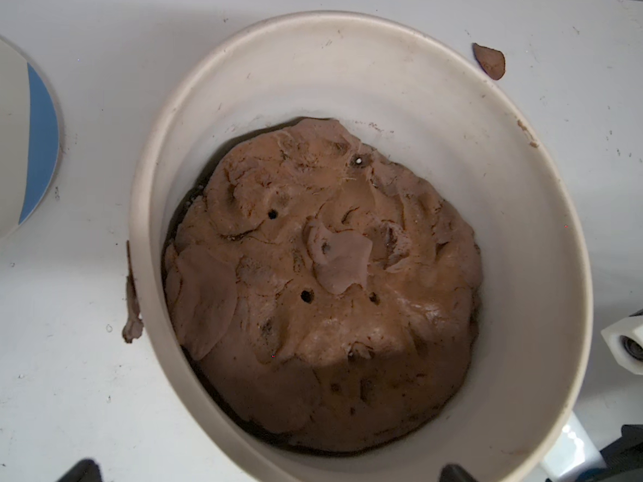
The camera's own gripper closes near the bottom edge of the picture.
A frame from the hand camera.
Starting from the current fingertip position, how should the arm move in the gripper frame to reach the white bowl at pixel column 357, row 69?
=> 46 mm right, then 89 mm up, then 159 mm forward.
